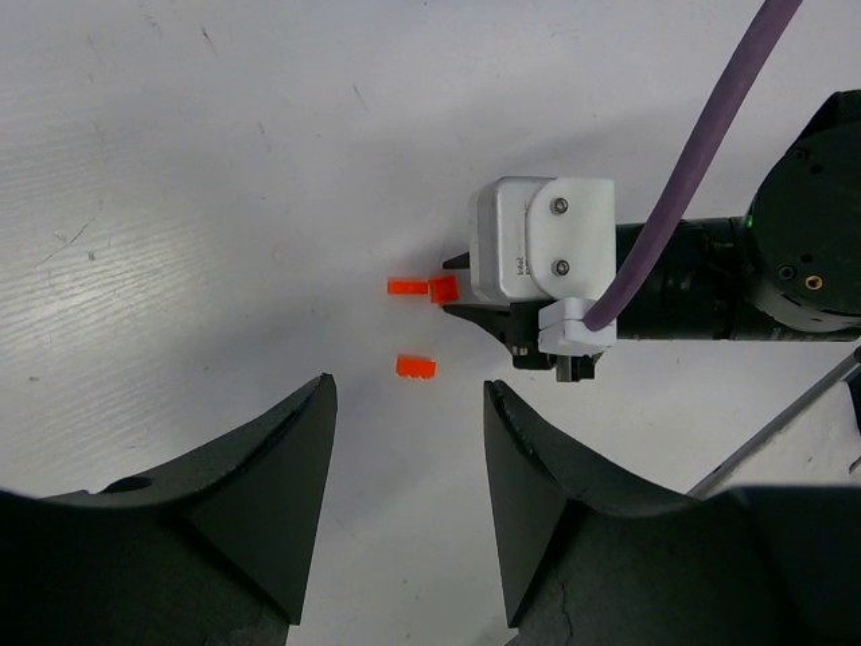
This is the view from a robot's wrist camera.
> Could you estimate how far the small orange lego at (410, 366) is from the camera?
The estimated depth of the small orange lego at (410, 366) from the camera is 332 millimetres.
